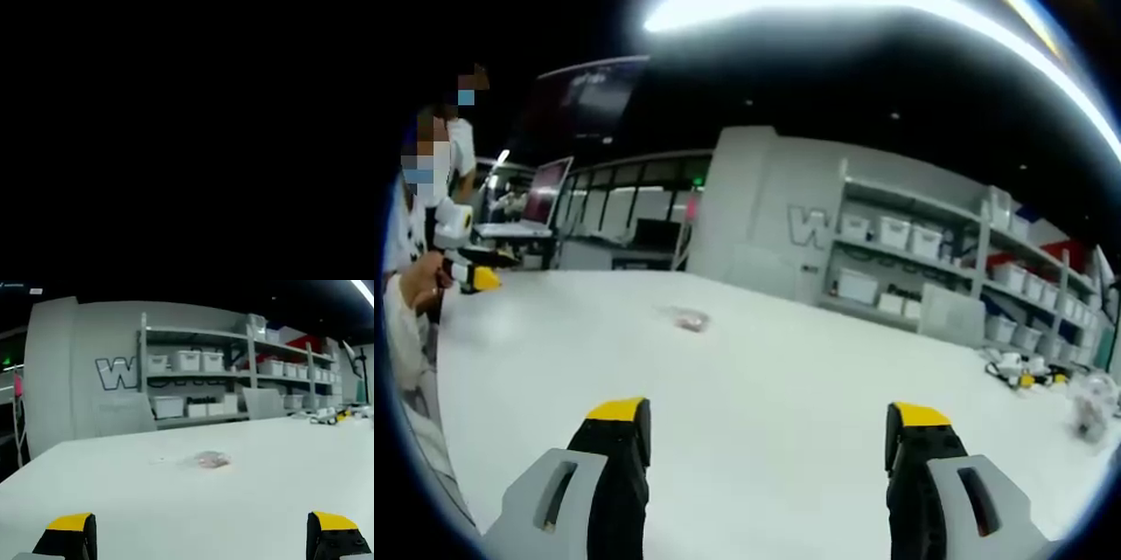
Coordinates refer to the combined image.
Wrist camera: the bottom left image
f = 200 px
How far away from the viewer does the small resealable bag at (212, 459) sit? 19.4 in.
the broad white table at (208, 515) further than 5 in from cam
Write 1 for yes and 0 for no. 1
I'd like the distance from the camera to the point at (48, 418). 84.2 in.
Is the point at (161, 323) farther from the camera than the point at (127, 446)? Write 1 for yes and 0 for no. 1
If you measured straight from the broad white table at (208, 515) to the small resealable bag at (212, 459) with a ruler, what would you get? 9.4 in.
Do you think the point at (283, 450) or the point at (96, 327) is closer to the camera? The point at (283, 450).
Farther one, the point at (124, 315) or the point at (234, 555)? The point at (124, 315).
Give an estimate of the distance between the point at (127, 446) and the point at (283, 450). 23.6 in.
